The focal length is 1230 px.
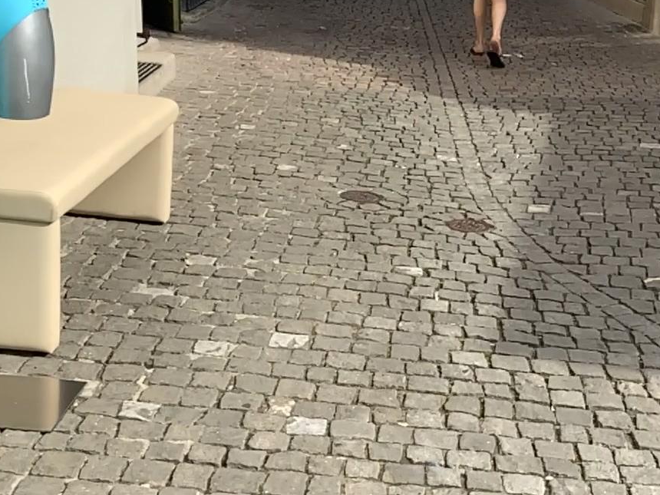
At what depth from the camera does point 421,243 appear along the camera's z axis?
4.76 metres

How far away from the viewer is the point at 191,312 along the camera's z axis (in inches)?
152

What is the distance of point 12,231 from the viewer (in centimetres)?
338

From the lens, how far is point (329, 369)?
3.53 m

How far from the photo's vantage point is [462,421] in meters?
3.24

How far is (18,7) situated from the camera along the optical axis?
111 inches

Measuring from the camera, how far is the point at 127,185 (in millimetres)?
4480

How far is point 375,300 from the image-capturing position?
162 inches
